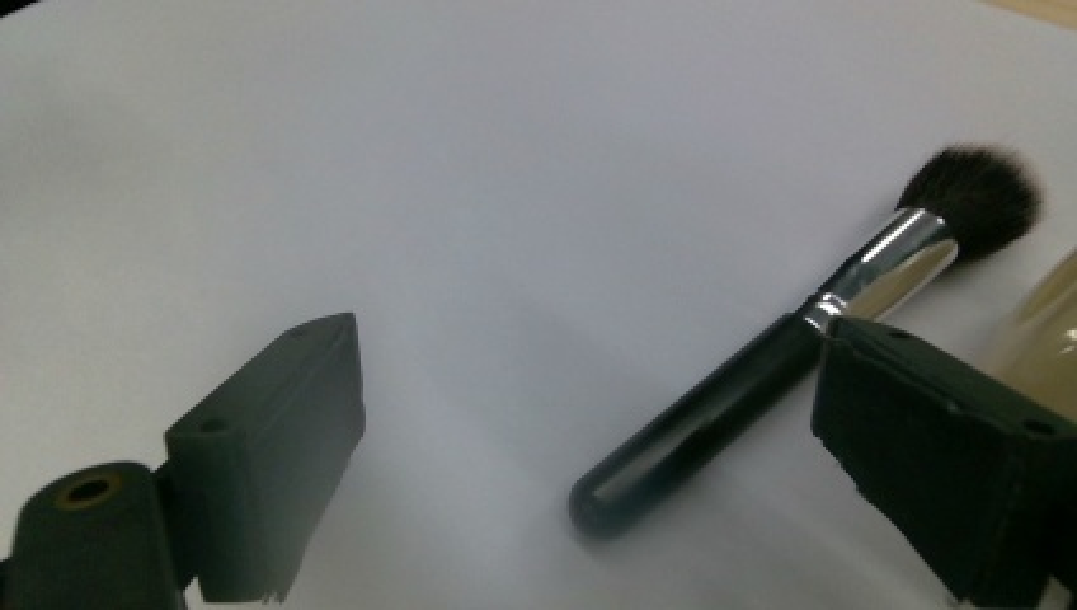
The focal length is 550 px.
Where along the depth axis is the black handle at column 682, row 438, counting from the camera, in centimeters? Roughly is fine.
Maybe 14 centimeters.
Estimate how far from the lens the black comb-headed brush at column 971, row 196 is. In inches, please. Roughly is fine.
The camera is 6 inches from the black comb-headed brush at column 971, row 196.
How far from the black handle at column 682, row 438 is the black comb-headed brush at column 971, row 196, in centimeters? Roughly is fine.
I'd say 11 centimeters.
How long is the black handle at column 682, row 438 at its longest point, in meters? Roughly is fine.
Approximately 0.08 meters.
